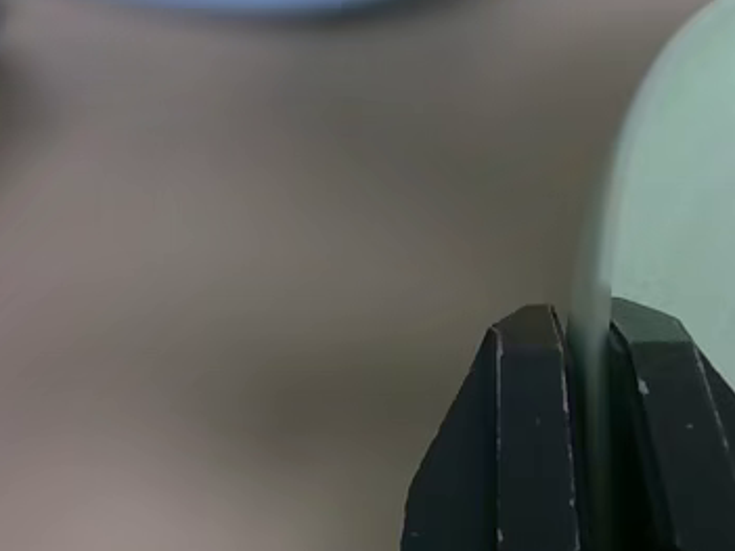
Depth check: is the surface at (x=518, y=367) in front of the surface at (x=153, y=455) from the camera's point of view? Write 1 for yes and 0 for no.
1
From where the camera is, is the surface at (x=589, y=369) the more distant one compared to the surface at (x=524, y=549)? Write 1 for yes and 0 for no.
1
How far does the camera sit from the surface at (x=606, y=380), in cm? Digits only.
8.2
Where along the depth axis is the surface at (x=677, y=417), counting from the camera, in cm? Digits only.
7.1
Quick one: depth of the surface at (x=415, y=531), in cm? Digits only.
6.6
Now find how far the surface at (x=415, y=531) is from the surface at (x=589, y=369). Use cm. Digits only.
2.9
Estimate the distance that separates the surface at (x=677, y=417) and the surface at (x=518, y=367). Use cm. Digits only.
1.5
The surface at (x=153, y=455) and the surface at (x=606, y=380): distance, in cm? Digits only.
8.7
